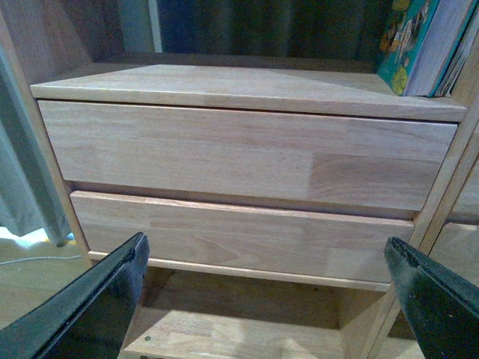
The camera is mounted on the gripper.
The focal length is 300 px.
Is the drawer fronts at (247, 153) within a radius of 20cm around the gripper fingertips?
Nope.
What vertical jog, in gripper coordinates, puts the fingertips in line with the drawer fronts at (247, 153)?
Down 9.9cm.
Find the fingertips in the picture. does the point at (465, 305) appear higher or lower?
Lower.
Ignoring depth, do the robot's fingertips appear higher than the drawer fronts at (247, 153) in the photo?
Nope.
